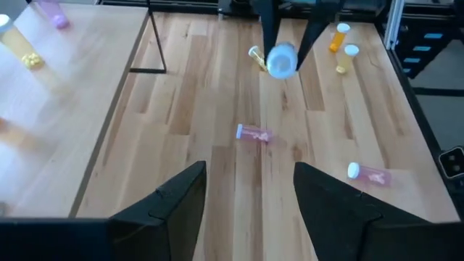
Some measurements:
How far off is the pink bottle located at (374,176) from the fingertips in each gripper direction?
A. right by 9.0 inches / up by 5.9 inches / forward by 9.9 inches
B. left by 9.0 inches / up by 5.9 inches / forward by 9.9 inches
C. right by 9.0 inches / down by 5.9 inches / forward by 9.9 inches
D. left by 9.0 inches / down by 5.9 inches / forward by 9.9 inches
C. right by 9.0 inches / down by 5.9 inches / forward by 9.9 inches
